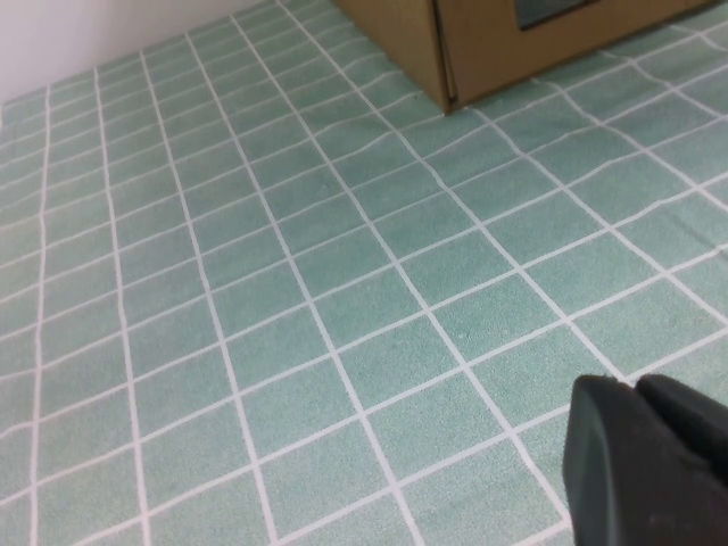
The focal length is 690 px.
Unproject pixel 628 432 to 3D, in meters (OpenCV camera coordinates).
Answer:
(0.036, 0.021, 0.095)

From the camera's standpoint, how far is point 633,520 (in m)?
0.074

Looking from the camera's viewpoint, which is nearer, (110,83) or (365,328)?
(365,328)

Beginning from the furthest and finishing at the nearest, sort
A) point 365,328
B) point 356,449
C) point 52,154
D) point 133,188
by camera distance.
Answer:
point 52,154
point 133,188
point 365,328
point 356,449

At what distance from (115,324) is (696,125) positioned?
31.7 centimetres

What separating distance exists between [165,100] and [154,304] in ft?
0.839

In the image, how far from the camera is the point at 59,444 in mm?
312

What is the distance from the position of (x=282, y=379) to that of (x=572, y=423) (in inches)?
8.04

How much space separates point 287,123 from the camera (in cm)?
47.9

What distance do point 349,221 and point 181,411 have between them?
13.5 centimetres

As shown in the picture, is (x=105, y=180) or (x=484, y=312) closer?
(x=484, y=312)

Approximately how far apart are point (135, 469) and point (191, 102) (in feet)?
1.120

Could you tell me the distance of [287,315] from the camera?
335 mm

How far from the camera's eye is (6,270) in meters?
0.435

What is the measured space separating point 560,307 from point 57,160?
41.4 centimetres

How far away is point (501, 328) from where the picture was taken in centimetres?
29.2

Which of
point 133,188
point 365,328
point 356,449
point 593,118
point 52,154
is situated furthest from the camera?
point 52,154

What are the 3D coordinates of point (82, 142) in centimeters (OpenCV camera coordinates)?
(-22.3, -10.8, 54.8)

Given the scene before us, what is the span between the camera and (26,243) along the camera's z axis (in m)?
0.452

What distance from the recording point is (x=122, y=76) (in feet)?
2.066

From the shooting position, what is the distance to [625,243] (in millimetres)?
309

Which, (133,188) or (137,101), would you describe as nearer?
(133,188)

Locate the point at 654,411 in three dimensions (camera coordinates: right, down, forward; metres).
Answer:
(0.042, 0.019, 0.101)
